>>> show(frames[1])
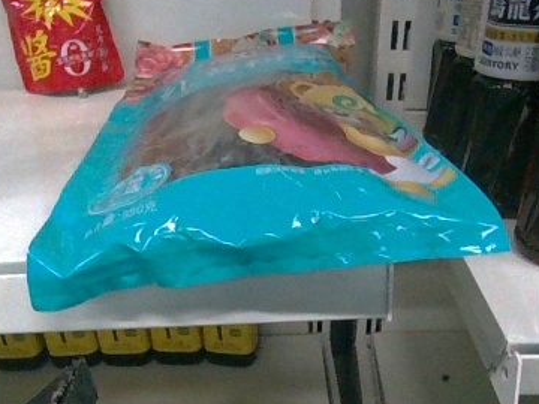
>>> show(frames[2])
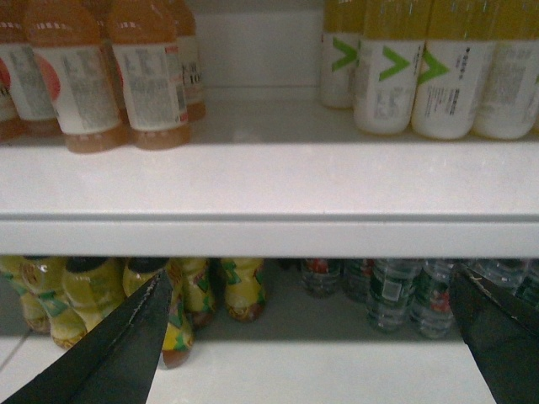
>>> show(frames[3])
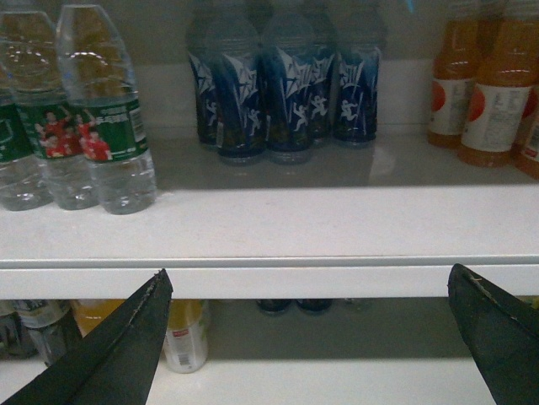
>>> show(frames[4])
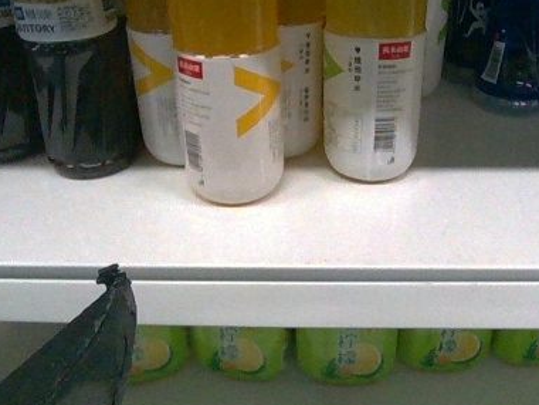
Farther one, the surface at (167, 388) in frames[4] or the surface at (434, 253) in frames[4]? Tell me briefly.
The more distant is the surface at (167, 388) in frames[4].
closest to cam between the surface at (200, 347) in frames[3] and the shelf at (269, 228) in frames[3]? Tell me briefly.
Closer: the shelf at (269, 228) in frames[3]
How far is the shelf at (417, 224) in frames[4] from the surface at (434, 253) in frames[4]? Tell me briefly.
Close to 2.8 cm.
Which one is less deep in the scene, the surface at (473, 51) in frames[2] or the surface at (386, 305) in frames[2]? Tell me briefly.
Going with the surface at (473, 51) in frames[2].
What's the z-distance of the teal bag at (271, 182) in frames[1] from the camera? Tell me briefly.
Estimated at 27.1 cm.
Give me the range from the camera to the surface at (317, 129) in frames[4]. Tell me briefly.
I'd say 41.5 cm.
